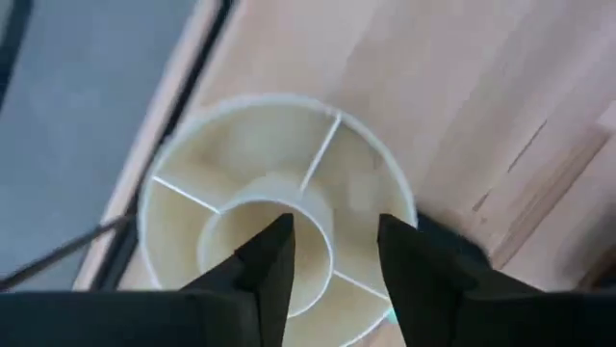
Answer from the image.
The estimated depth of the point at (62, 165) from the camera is 47 in.
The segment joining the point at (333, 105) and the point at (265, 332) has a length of 8 in.
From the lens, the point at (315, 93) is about 10 in away.
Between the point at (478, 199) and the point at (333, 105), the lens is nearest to the point at (333, 105).
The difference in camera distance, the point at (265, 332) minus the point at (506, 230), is -10 in.
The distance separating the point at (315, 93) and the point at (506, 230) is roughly 9 in.
